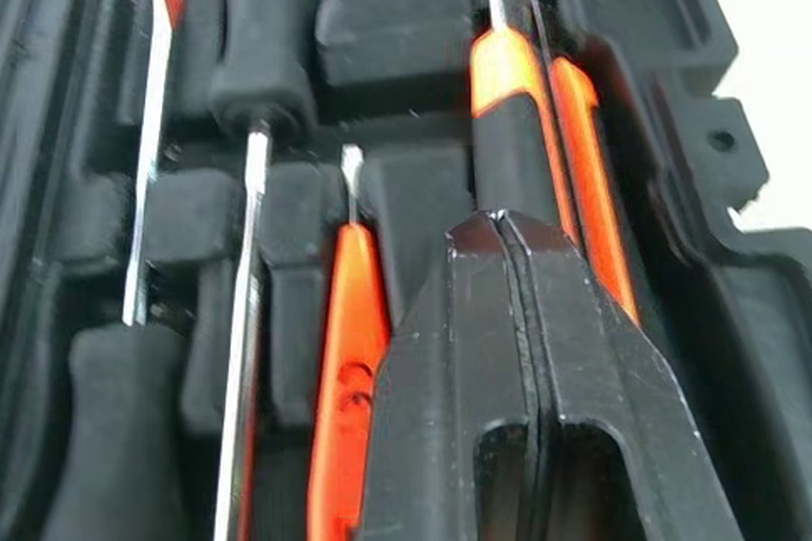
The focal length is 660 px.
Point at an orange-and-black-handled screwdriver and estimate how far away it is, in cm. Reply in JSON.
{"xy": [520, 169], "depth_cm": 11.6}
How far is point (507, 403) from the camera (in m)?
0.058
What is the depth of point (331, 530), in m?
0.099
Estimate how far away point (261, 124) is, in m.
0.139
